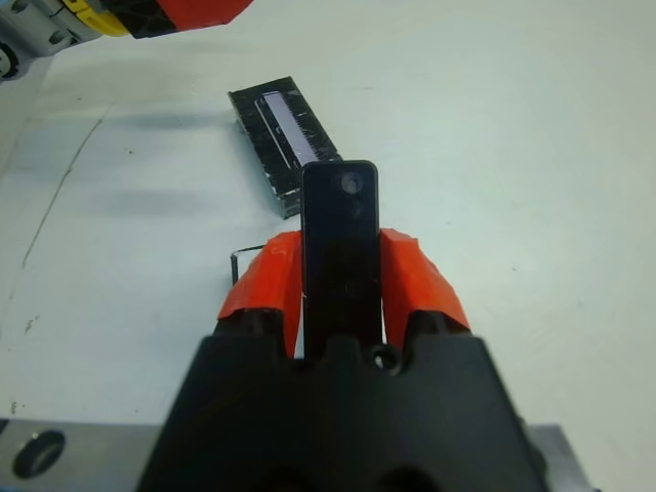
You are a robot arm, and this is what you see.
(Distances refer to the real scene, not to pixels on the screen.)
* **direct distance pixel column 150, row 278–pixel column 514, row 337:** 233 millimeters.
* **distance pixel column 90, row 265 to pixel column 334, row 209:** 192 millimeters.
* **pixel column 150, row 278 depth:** 201 millimeters.
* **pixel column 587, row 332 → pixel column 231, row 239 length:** 235 millimeters.
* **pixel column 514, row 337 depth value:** 184 millimeters.
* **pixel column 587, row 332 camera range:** 184 millimeters.
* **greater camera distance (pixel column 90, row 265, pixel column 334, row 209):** Pixel column 90, row 265.
